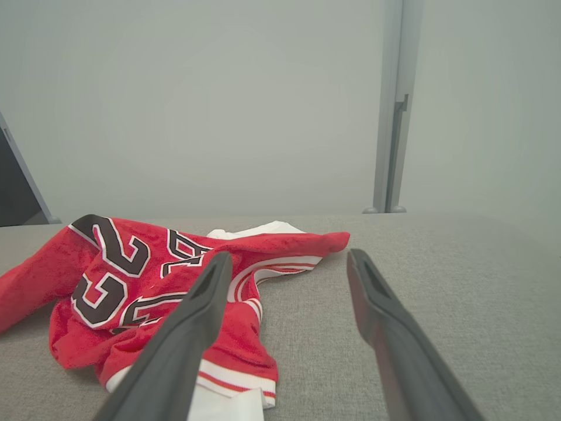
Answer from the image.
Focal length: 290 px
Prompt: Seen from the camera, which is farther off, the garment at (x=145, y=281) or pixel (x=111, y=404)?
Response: garment at (x=145, y=281)

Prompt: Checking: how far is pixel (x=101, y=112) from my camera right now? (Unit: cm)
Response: 73.0

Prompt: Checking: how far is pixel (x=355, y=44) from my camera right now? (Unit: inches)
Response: 23.8

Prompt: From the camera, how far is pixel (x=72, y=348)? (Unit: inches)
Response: 7.9

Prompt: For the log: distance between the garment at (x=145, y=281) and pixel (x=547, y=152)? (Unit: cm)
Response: 84.7

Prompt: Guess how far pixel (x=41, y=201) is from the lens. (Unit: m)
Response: 0.872

